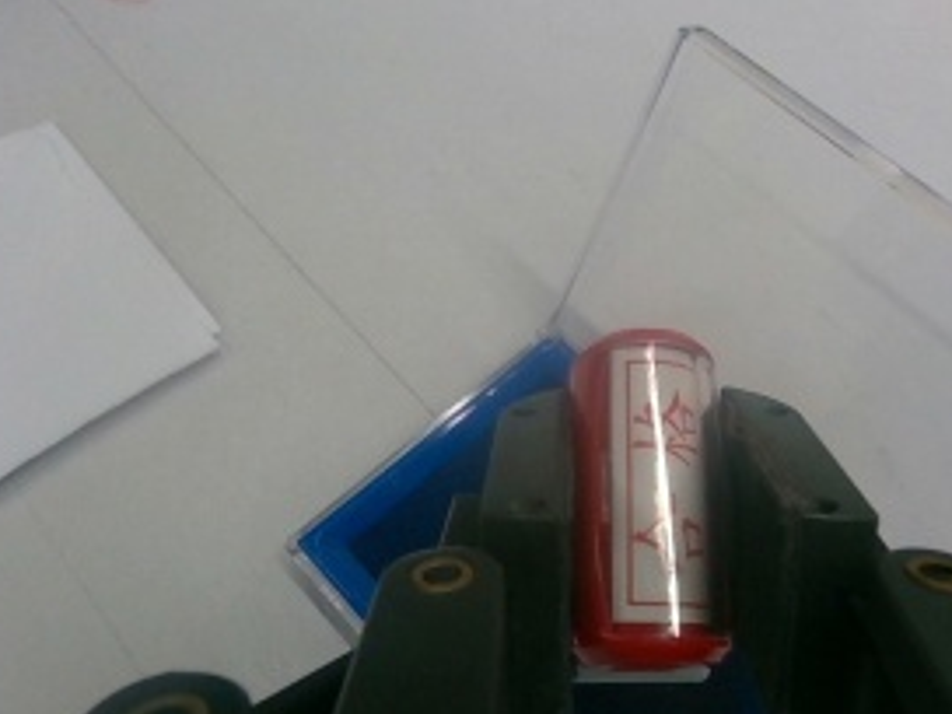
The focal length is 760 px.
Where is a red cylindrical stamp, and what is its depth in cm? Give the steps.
Position in the image: (642, 386)
Opposite edges: (646, 330), (651, 666)
Apparent size = √((651 − 646)² + (666 − 330)²) = 336 px
Real size ≈ 4.6 cm
Depth = focal length × real size / apparent size = 760 × 4.6 / 336 = 10.4 cm
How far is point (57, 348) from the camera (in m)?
0.204
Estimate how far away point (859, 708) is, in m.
0.075
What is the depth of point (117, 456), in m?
0.194
